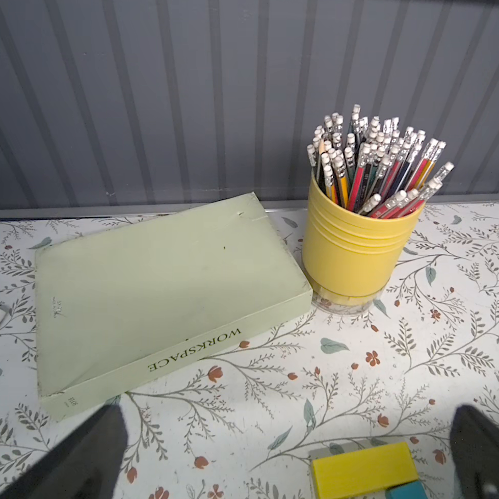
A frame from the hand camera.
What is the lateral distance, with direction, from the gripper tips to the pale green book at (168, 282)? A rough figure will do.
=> 13 cm to the left
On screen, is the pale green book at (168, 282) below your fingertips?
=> no
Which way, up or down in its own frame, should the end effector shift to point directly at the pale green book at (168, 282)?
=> down
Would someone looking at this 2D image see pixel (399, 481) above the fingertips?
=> no
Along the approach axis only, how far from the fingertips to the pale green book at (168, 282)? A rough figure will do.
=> 25 cm
